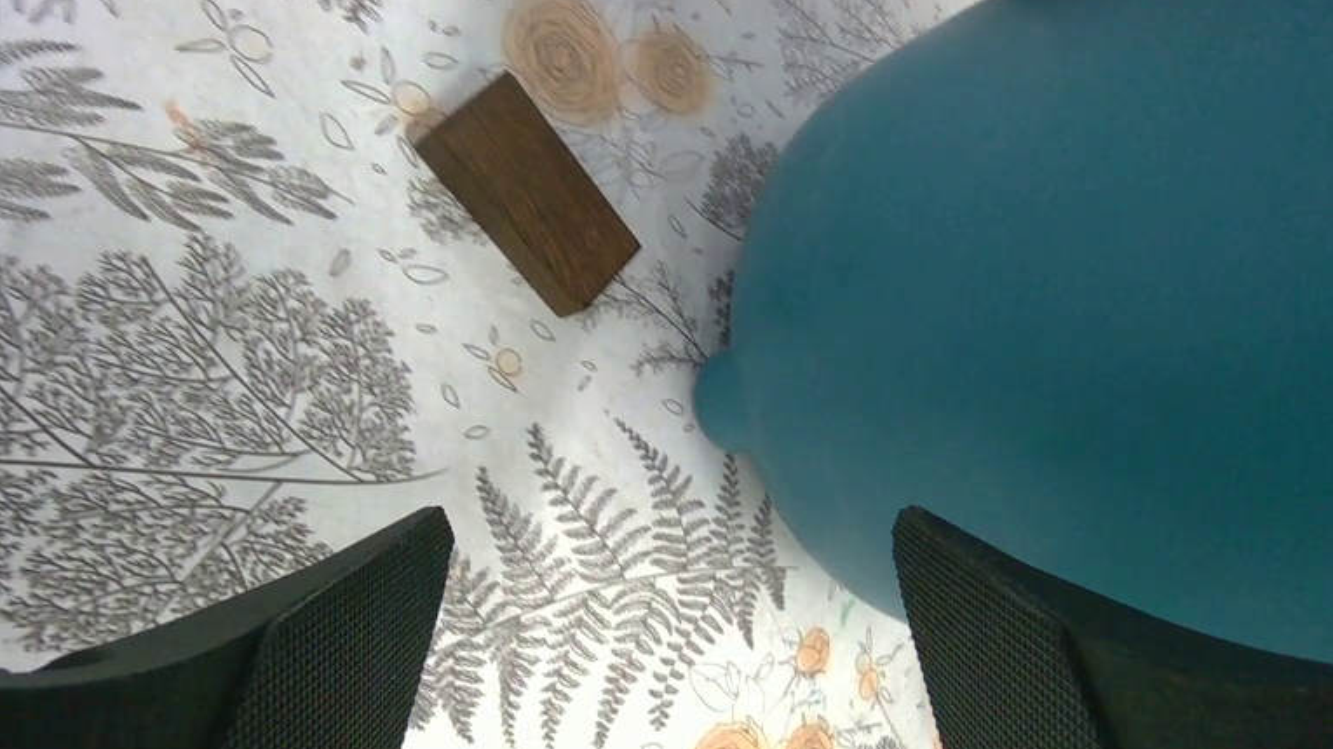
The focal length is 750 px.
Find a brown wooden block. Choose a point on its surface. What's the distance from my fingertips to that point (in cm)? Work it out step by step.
Where the fingertips would meet: at (673, 515), depth ≈ 14.9 cm
Brown wooden block: at (504, 164), depth ≈ 19.2 cm
Ahead = object depth - fingertip depth = 19.2 - 14.9 = 4.3 cm
Right of the fingertips ≈ -4.4 cm
Down from the fingertips ≈ -8.5 cm
Total distance = sqrt(ahead^2 + right^2 + down^2) = sqrt(4.3^2 + (-4.4)^2 + (-8.5)^2) = 10.5 cm
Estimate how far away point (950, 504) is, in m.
0.170
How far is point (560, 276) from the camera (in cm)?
20.2
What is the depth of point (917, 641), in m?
0.137
